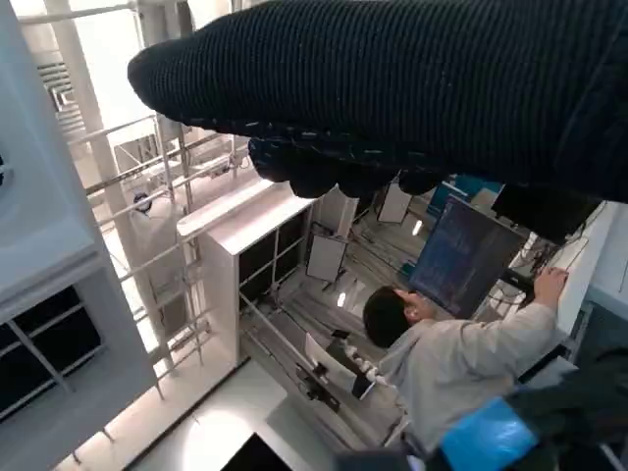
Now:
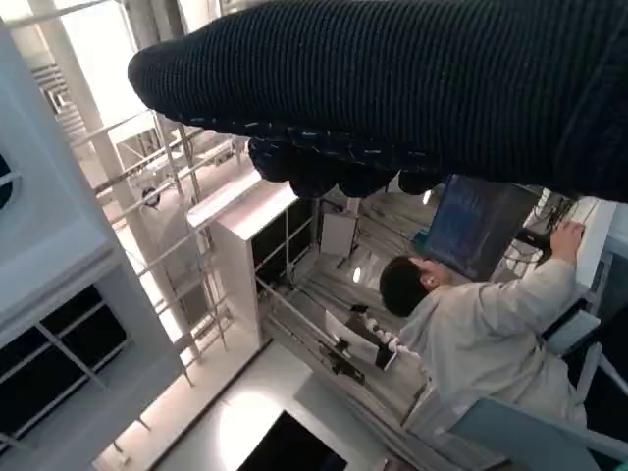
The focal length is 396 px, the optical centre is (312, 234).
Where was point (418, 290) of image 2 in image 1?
[401, 322]
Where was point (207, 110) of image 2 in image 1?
on the gripper
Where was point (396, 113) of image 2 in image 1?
on the gripper
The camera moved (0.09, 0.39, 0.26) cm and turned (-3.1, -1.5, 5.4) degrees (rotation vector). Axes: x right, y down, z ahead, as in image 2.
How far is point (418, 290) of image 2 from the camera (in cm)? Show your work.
Same point in image 1: (401, 322)
Lens distortion: small
Corrected for the turn = (401, 322) rotated by (3.1, 1.5, -5.4) degrees = (418, 291)
Disparity in y = 291 − 290 = 1 px, too small to triangulate
Estimated depth ≈ 127.4 cm
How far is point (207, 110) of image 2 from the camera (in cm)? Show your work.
Same point in image 1: it moves with the camera, so can't triangulate
Estimated depth ≈ 8.4 cm
